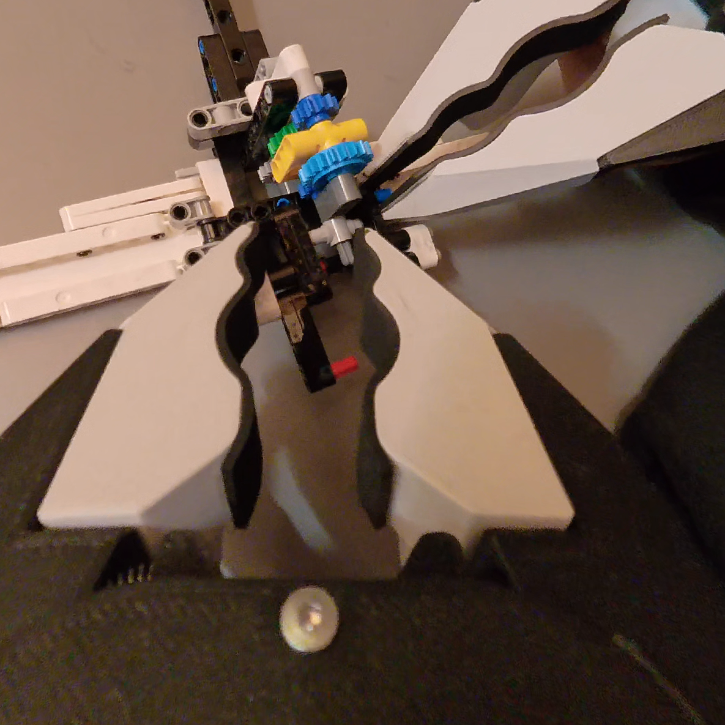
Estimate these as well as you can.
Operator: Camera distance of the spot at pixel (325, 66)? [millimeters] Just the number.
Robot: 200
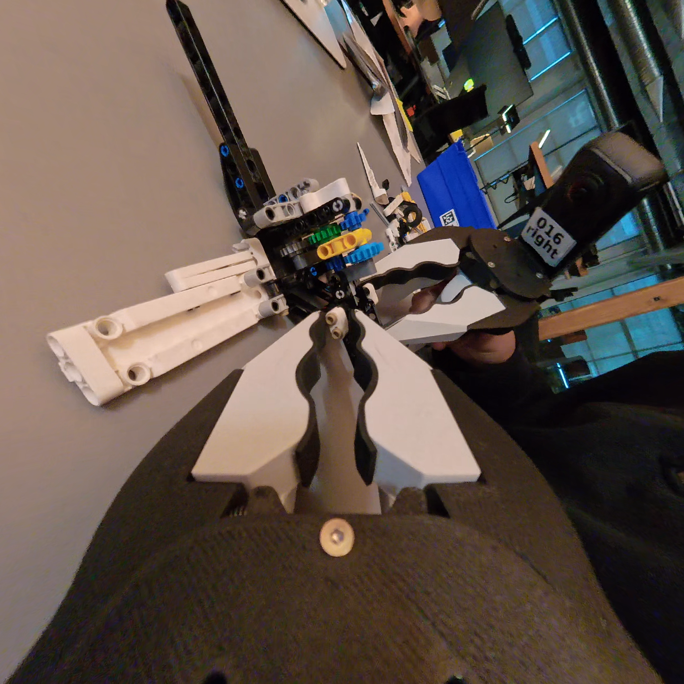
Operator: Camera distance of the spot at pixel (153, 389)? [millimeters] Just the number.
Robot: 103
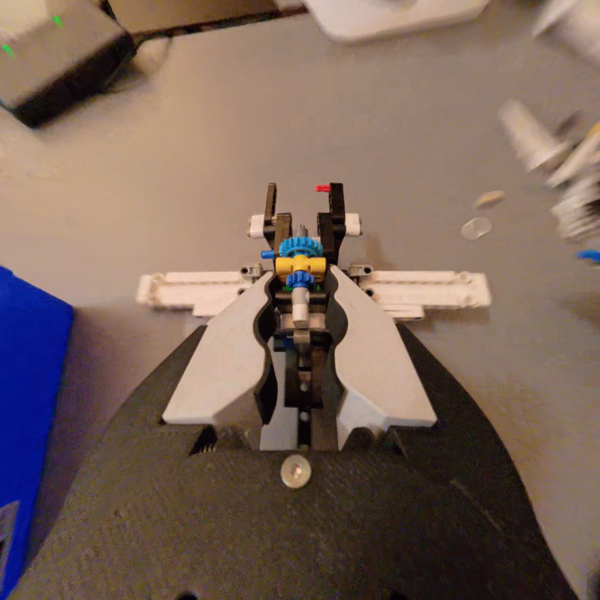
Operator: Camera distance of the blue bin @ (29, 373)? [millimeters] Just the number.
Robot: 142
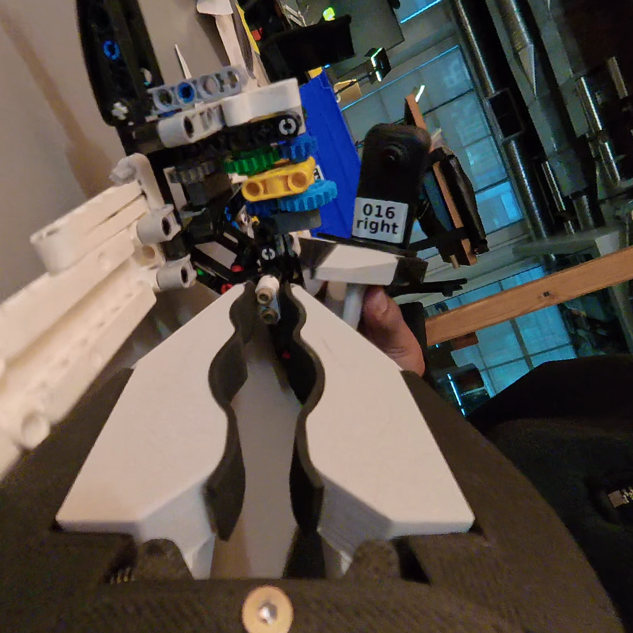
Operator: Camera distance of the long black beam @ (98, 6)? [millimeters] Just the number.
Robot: 121
